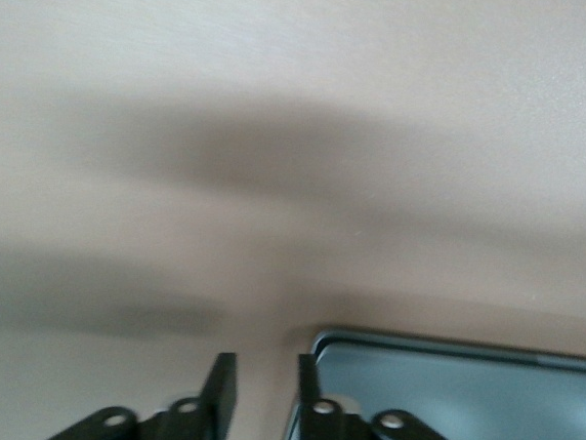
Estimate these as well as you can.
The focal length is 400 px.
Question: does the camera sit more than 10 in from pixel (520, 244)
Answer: no

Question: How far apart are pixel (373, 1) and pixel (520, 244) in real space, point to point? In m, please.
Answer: about 0.133 m

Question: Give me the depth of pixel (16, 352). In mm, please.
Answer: about 180 mm

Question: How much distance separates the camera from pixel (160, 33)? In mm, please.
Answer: about 143 mm

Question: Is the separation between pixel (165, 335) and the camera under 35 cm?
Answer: yes

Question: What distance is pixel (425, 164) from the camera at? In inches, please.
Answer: about 6.8 in

